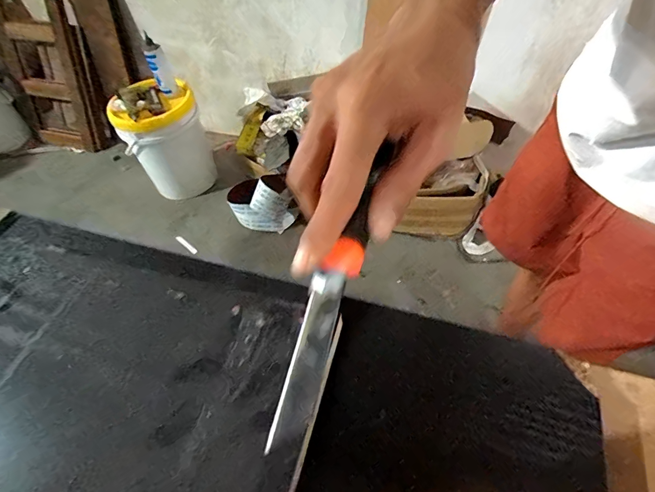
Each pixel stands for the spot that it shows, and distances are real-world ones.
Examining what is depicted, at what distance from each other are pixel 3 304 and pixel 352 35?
151.9 centimetres

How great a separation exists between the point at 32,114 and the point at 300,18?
1.456 m

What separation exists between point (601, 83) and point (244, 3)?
5.053ft

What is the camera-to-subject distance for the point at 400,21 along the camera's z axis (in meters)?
0.207

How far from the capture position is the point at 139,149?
4.619 feet

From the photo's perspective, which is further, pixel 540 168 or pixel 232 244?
pixel 232 244

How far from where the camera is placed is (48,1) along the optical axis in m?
1.578

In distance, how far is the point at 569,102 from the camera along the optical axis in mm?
487

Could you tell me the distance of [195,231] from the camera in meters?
1.634

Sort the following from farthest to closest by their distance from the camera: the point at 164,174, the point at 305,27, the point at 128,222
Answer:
1. the point at 128,222
2. the point at 164,174
3. the point at 305,27

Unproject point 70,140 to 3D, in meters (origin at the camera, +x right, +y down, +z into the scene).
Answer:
(-1.493, -0.613, 2.126)

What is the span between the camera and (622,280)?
0.467 m

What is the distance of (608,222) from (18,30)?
2219 mm

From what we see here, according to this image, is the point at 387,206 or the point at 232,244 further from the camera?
the point at 232,244

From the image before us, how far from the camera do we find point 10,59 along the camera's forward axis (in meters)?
1.645

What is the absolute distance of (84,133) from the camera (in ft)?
7.081

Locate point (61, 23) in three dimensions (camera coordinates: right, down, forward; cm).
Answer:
(-118.5, -99.2, 162.9)

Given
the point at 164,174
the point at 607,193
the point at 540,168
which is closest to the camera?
the point at 607,193

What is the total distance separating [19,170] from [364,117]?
2160 mm

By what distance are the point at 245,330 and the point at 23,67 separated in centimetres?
227.4

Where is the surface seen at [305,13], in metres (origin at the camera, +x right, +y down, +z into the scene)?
(-0.082, -0.854, 1.346)

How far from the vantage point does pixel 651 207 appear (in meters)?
0.421

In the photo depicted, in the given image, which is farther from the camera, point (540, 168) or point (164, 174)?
point (164, 174)
